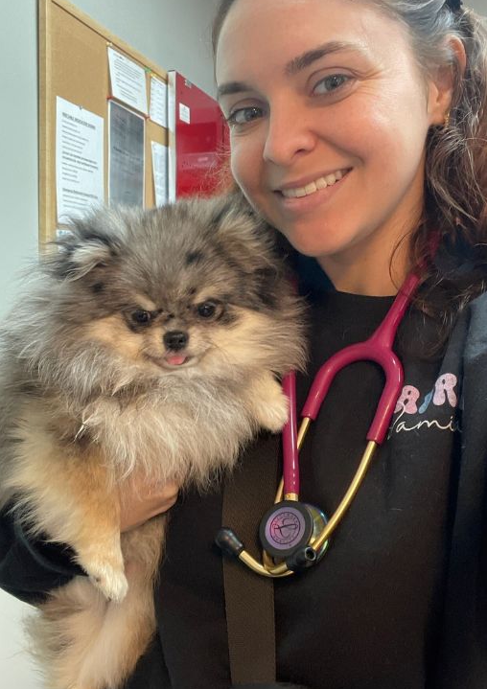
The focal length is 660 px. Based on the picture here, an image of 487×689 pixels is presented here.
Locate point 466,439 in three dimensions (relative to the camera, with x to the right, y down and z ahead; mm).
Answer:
(294, 125, 874)

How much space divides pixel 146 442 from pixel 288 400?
0.89 ft

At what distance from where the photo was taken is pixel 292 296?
4.36 ft

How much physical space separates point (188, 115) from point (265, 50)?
7.09ft

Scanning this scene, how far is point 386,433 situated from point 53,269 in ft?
2.43

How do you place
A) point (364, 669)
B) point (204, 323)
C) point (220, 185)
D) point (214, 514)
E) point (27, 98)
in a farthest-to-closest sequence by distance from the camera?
1. point (27, 98)
2. point (220, 185)
3. point (204, 323)
4. point (214, 514)
5. point (364, 669)

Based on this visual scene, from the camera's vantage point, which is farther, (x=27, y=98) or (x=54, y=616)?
(x=27, y=98)

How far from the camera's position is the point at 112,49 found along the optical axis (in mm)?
2499

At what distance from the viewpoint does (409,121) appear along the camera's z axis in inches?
43.0

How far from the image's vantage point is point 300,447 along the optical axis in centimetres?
108

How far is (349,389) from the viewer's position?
3.60 feet

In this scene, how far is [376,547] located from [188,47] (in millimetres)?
2938

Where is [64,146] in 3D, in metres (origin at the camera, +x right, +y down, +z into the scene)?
(-0.61, -0.68, 2.24)

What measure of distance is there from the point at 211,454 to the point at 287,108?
0.61 meters

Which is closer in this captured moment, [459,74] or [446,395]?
[446,395]

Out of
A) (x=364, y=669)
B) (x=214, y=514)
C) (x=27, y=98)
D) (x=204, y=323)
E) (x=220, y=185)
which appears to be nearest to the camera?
(x=364, y=669)

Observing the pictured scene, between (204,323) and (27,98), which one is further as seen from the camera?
(27,98)

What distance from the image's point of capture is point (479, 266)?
108 cm

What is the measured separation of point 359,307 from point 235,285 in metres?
0.26

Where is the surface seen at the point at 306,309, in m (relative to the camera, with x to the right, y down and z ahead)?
(0.12, -0.07, 1.31)

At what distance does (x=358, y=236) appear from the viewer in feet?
3.71

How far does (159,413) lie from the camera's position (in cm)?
125

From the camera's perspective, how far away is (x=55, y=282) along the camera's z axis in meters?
1.32
